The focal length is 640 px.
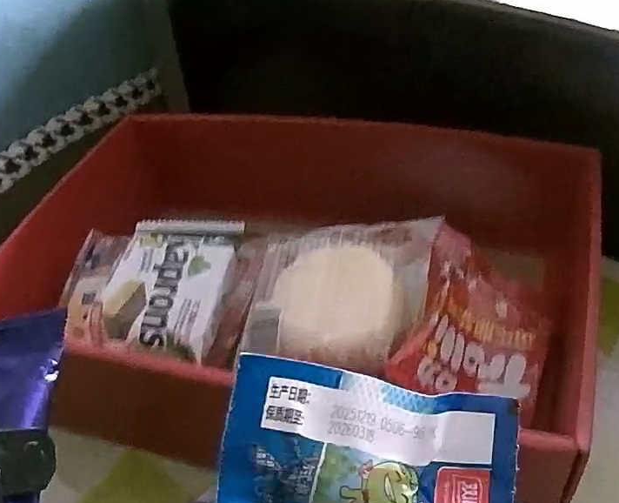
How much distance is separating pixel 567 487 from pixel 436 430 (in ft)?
0.352

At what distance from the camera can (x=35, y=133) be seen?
0.405 meters

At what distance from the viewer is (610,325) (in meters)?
0.305

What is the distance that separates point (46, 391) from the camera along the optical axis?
0.620 ft

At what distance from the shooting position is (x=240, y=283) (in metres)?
0.290

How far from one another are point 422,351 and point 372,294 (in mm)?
31

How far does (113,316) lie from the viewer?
0.912ft

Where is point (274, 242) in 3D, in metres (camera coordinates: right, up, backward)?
(-0.016, 0.004, -0.298)

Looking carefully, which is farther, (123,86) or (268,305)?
(123,86)

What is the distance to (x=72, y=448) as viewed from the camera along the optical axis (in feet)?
0.954

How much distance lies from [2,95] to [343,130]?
0.221 m

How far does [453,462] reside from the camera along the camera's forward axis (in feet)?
0.392

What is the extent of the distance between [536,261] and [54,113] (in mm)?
325

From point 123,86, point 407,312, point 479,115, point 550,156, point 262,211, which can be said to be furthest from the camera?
point 123,86

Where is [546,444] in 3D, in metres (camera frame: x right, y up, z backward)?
(0.073, -0.058, -0.185)

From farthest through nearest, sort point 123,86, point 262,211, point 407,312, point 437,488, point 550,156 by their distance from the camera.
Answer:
1. point 123,86
2. point 262,211
3. point 550,156
4. point 407,312
5. point 437,488

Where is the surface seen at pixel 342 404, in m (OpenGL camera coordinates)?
(0.006, -0.029, -0.121)

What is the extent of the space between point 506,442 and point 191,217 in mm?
324

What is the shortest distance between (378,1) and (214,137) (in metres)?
0.126

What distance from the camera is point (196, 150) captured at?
0.396 meters

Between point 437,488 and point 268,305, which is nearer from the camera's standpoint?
point 437,488

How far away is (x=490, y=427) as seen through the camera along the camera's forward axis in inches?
4.83

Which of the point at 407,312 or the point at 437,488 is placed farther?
the point at 407,312
